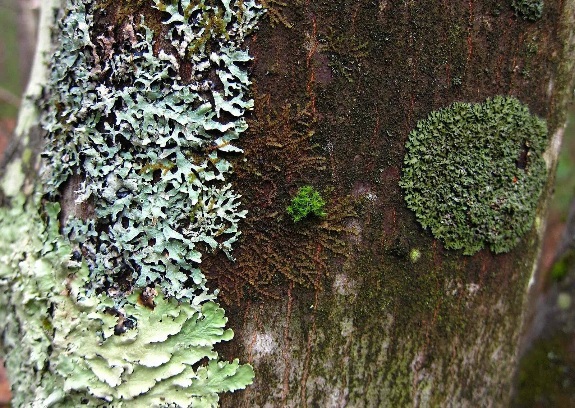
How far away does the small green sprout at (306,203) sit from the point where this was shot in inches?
5.5 in

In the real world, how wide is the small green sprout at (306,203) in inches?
0.5 in

